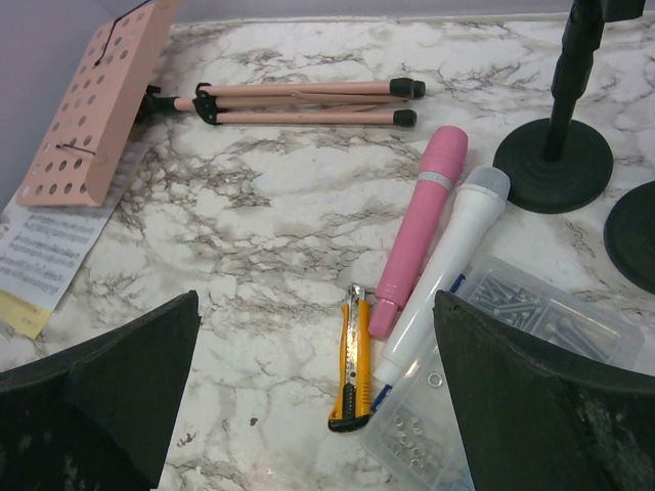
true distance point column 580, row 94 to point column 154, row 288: 51.5 cm
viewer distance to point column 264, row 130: 58.1 cm
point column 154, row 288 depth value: 53.1 cm
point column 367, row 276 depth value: 43.7 cm
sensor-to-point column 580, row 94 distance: 31.4 cm
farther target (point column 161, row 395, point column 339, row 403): point column 339, row 403
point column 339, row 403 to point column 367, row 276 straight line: 13.4 cm
